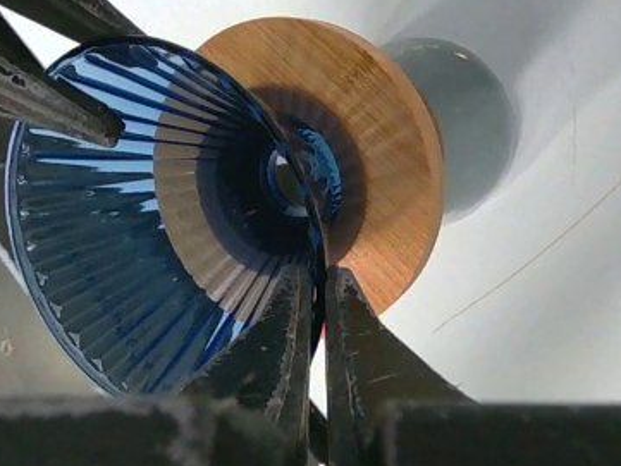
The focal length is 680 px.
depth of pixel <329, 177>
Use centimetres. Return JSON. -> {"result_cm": 19.7}
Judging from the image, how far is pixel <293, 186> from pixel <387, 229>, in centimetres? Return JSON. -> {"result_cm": 4.4}
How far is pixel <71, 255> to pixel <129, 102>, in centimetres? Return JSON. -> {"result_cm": 5.2}
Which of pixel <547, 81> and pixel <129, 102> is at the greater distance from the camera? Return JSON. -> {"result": "pixel <547, 81>"}
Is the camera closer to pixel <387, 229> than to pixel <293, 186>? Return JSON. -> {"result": true}
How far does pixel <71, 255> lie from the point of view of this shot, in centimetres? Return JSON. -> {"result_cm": 19.8}
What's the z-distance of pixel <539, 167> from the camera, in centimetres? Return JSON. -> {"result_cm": 30.5}
